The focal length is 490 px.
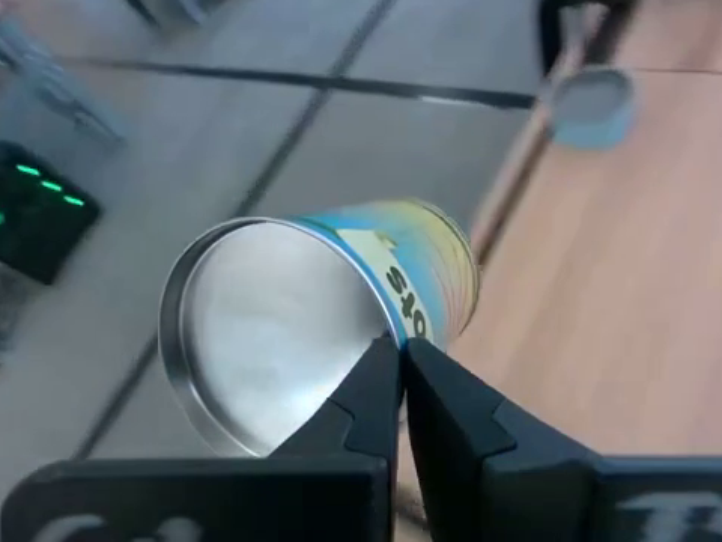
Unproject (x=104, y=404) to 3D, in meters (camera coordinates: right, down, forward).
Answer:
(-0.929, 0.481, 1.736)

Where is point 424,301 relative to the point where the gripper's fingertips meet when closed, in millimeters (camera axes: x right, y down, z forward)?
(7, -13, 10)

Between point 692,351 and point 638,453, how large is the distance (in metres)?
0.074

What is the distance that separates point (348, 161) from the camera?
6.014 feet

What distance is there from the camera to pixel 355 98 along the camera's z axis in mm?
2002

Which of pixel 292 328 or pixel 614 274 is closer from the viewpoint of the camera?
pixel 292 328

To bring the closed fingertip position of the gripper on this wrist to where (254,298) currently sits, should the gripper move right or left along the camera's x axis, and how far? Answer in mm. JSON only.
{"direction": "left", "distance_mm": 37}

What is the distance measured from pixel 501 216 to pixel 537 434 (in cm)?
38.0

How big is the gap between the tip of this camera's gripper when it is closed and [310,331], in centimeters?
2.9

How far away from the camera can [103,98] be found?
2.993m

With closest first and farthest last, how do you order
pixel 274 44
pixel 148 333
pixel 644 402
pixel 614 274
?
pixel 644 402
pixel 614 274
pixel 148 333
pixel 274 44

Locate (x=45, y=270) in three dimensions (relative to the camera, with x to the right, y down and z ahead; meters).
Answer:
(-1.495, -0.004, 2.275)

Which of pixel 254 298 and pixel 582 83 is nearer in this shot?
pixel 254 298

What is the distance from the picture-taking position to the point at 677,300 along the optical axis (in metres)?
0.329

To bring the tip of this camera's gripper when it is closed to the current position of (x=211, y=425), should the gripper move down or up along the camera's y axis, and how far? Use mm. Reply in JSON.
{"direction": "down", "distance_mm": 24}

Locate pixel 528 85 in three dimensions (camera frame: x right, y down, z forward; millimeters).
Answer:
(566, -628, 1653)

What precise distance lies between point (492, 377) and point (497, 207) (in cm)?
15.7

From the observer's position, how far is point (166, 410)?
159.2 centimetres

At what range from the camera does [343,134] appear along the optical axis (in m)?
1.917

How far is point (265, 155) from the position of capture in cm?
205.6

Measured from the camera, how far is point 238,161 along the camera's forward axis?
6.936 feet

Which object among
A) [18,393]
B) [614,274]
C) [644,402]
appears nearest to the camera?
[644,402]

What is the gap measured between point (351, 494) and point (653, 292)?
1.197 feet

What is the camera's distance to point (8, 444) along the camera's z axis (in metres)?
1.850

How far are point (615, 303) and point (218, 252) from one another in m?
0.309

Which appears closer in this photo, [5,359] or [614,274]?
[614,274]

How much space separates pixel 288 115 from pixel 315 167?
1.320 ft
